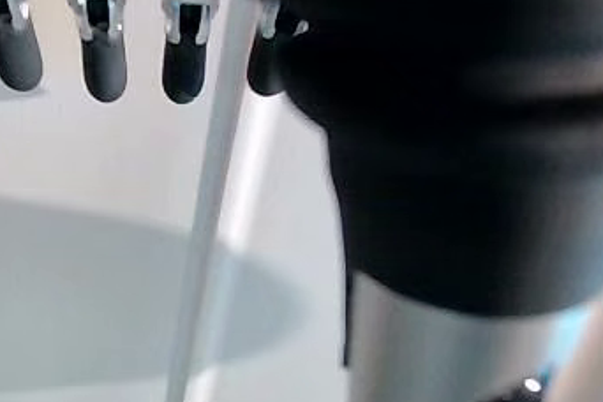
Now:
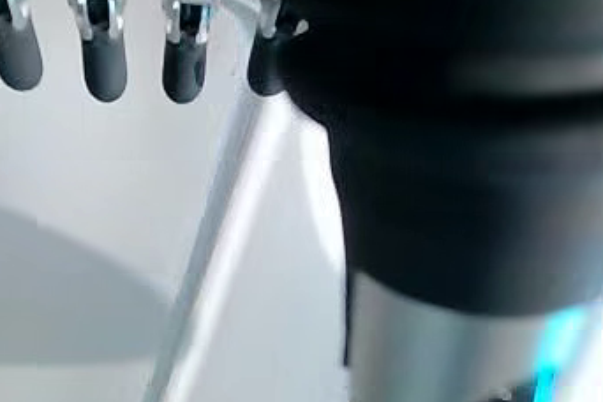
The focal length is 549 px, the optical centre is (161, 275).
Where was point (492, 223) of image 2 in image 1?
on the gripper
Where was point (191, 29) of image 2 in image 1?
on the gripper
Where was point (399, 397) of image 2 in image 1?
on the gripper
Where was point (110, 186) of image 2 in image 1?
out of view
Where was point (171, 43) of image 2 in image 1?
on the gripper
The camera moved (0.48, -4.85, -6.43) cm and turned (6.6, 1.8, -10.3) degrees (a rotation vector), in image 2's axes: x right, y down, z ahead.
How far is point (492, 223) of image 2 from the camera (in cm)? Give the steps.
Same point in image 1: it moves with the camera, so can't triangulate
Estimated depth: about 5.6 cm
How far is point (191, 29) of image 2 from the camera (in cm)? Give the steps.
Same point in image 1: it moves with the camera, so can't triangulate
Estimated depth: about 16.2 cm
